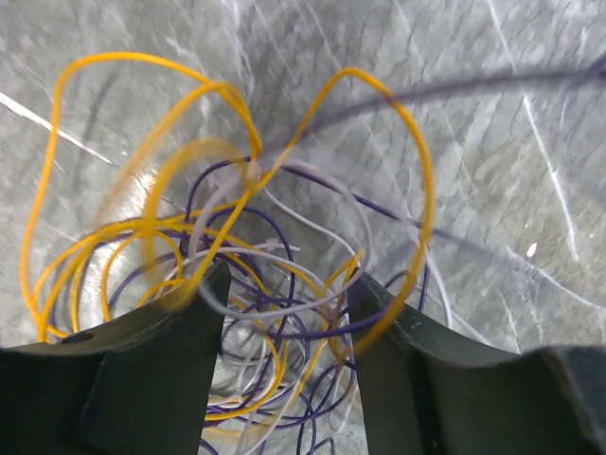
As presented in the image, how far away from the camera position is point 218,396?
187 mm

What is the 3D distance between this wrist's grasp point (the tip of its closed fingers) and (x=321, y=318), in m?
0.047

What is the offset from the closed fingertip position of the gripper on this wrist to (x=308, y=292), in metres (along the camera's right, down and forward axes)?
(0.009, 0.013, 0.031)

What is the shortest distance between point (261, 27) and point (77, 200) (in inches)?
4.02

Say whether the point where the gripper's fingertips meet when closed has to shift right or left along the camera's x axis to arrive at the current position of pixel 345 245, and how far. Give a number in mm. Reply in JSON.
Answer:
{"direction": "right", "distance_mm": 27}

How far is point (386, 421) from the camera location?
0.274ft

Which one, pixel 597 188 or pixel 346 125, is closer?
pixel 346 125

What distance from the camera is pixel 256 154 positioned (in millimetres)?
159

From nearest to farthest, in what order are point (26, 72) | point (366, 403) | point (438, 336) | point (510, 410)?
point (510, 410) < point (438, 336) < point (366, 403) < point (26, 72)

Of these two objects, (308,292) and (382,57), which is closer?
(382,57)

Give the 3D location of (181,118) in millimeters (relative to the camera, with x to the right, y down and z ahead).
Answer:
(-49, -45, 150)

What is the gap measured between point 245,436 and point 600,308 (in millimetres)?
222

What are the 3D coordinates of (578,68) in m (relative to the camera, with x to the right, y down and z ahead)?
(0.134, -0.078, 0.177)

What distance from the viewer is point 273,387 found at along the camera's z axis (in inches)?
7.48

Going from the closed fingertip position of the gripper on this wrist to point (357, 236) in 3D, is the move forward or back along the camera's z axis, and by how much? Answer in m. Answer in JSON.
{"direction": "forward", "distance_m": 0.029}

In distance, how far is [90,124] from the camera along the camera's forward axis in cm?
14.4

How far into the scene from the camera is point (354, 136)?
0.165 m

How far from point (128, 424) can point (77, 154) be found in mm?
116

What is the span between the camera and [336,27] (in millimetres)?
152

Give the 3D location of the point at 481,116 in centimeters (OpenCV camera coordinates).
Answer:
(8.5, -5.4, 17.4)

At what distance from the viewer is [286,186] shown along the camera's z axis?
165 millimetres

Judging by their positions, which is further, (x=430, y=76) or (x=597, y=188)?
(x=597, y=188)

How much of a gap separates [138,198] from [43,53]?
0.202ft

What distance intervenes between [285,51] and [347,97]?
3.2cm

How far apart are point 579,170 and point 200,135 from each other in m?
0.193

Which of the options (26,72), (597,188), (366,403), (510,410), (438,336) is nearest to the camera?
(510,410)

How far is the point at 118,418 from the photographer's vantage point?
2.57 inches
